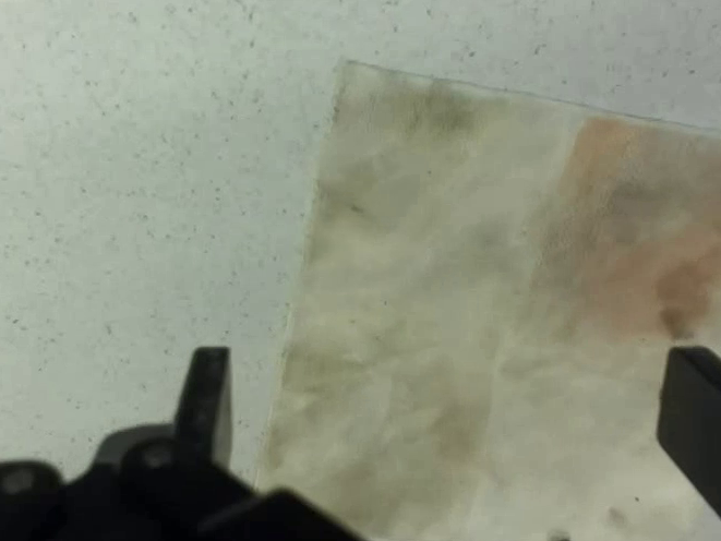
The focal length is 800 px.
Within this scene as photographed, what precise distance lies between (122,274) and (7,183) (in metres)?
0.07

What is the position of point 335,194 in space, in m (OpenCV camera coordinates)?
(-0.013, -0.039, 0.415)

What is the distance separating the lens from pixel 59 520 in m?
0.10

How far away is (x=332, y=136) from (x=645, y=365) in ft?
0.76

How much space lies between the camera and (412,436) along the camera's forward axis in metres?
0.48

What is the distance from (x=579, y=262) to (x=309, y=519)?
377mm

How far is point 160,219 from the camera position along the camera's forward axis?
408mm

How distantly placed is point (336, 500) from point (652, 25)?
1.043 feet

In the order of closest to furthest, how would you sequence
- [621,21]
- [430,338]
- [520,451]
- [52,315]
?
[621,21] < [52,315] < [430,338] < [520,451]

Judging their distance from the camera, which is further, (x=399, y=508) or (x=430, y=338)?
(x=399, y=508)

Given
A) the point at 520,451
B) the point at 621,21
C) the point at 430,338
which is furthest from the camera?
the point at 520,451

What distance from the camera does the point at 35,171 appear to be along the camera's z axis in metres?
0.39

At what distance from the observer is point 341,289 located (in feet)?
1.44

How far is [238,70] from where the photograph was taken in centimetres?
38.3

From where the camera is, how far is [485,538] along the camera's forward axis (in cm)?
52.3

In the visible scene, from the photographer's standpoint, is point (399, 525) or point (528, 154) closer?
point (528, 154)

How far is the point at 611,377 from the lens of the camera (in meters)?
0.48

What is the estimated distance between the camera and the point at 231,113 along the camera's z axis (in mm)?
391

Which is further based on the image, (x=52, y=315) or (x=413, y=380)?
(x=413, y=380)

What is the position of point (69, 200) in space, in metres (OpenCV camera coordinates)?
(-0.149, -0.036, 0.398)

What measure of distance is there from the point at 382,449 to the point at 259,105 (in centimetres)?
21.9

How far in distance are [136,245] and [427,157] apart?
0.16 meters

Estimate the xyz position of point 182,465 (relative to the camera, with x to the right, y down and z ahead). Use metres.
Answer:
(-0.025, 0.028, 0.111)
